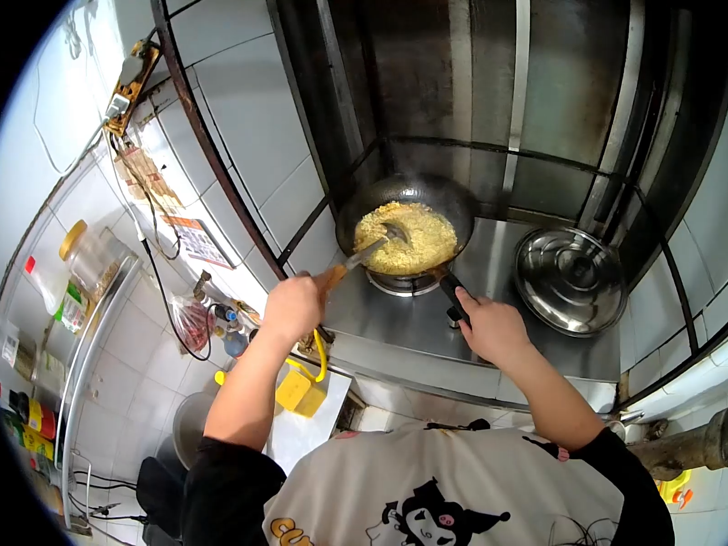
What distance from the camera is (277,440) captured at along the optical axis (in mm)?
725

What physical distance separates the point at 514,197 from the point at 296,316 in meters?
0.752

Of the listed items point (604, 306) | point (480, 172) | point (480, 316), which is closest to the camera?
point (480, 316)

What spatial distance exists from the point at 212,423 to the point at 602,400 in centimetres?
81.2

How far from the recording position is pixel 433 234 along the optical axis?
2.066ft

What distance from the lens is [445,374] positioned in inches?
23.93

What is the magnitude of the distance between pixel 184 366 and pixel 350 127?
863mm

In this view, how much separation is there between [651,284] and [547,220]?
435 millimetres

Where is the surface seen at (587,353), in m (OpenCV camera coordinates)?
(0.712, 0.268, 0.669)

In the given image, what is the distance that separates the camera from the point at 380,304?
2.902 feet

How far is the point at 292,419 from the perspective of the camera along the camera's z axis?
0.769 m

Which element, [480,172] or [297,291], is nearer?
[297,291]

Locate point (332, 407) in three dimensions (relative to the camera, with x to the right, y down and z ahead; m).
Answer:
(-0.103, 0.397, 0.769)

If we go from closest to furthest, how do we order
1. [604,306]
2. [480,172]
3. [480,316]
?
[480,316] < [604,306] < [480,172]

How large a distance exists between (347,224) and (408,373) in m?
0.378

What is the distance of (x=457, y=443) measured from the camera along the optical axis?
28.5cm

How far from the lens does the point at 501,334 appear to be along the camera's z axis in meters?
0.326

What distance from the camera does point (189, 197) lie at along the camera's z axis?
0.361m

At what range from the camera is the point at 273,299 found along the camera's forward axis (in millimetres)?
369

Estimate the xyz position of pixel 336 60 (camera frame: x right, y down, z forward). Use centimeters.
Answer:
(-9.8, -57.2, 60.3)

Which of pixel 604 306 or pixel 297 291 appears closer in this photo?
pixel 297 291

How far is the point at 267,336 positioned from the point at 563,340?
0.863 metres
